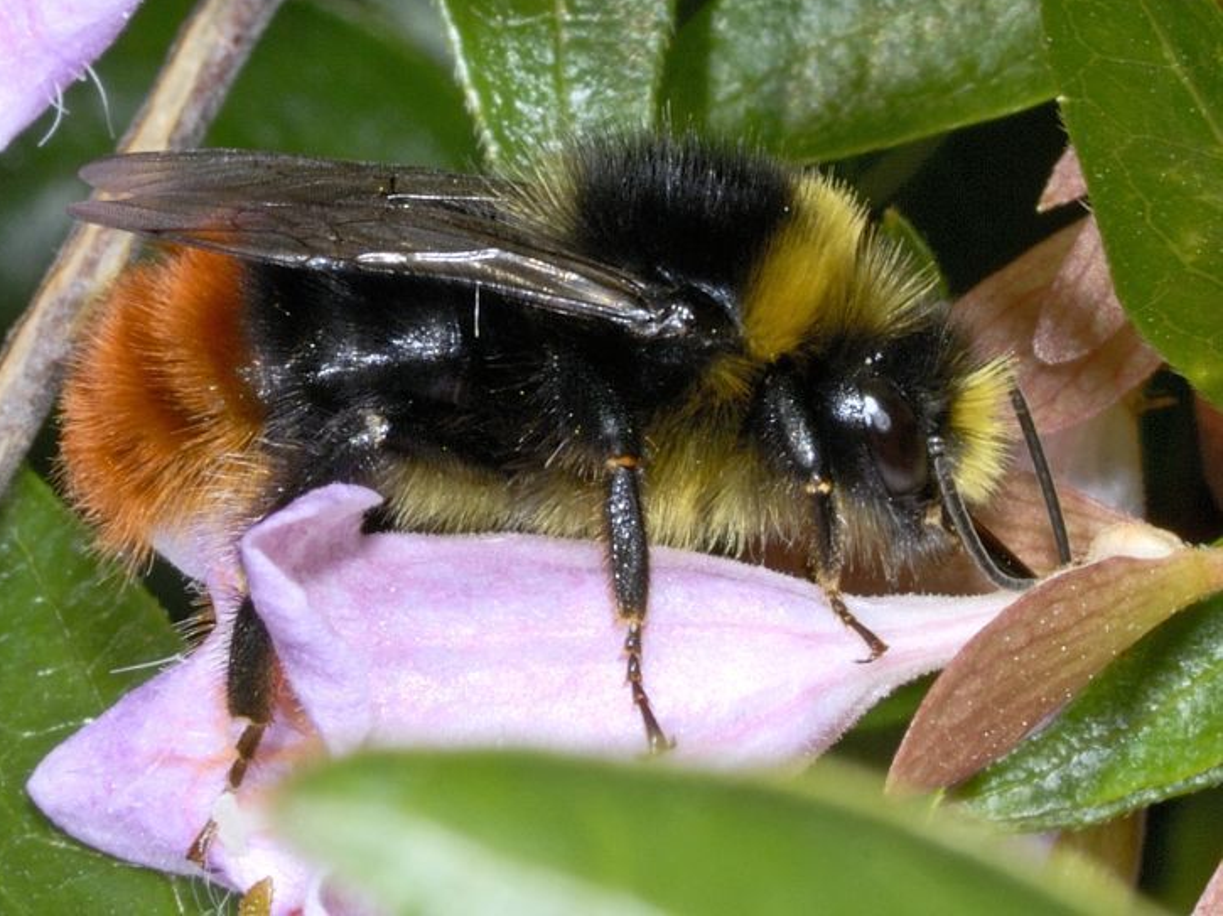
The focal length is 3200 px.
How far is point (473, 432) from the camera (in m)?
0.054
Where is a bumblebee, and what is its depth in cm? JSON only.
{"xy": [533, 366], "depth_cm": 5.4}
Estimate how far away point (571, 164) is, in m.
0.053
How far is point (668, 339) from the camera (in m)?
0.052
